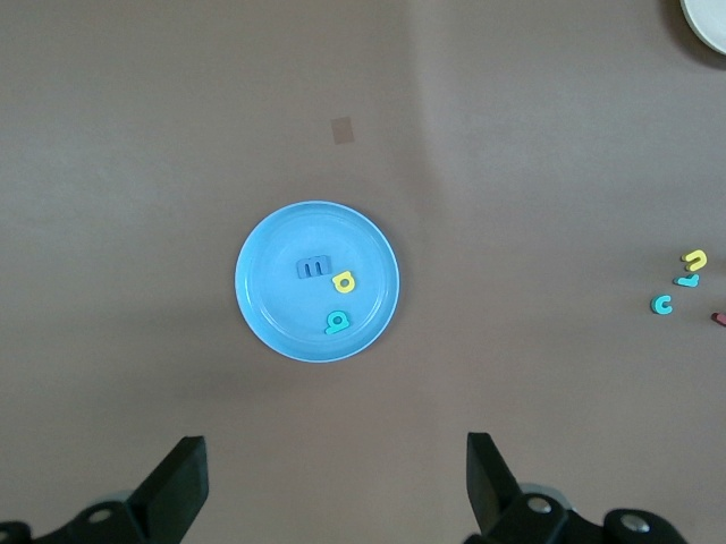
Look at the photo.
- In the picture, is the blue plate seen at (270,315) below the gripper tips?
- No.
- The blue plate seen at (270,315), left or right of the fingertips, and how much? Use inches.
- Lining my fingers up with the blue plate seen at (270,315) takes a sideways move of 4.4 inches left.
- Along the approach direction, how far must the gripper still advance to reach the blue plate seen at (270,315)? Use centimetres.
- To be level with the blue plate seen at (270,315), the gripper must still advance 38.7 centimetres.
